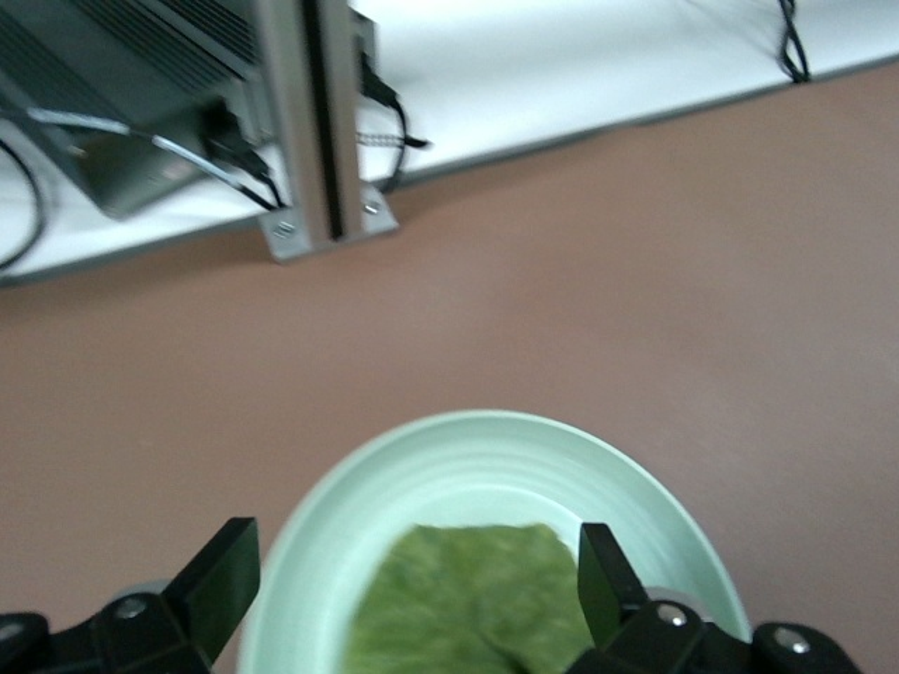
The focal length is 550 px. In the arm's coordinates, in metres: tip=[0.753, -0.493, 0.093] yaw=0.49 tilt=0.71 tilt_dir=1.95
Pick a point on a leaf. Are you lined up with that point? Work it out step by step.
Leaf: pixel (469, 603)
Spot straight below the gripper: (413, 600)
Error right in the picture ≈ 0.023 m
Error up in the picture ≈ -0.001 m
Picture right, in the arm's axes = (cos(yaw), sin(yaw)) = (cos(0.49), sin(0.49)) = (0.882, 0.471)
Picture up, in the arm's axes = (-sin(yaw), cos(yaw)) = (-0.471, 0.882)
Move = error right * picture right + error up * picture up = 0.023 * (0.882, 0.471) + (-0.001) * (-0.471, 0.882) = (0.021, 0.010) m
Target = tip + move = (0.753, -0.493) + (0.021, 0.010) = (0.774, -0.483) m
Distance to move = sqrt(0.021^2 + 0.010^2) = 0.023 m
Lined up (within 0.02 m)? 0.023 >= 0.02, so no
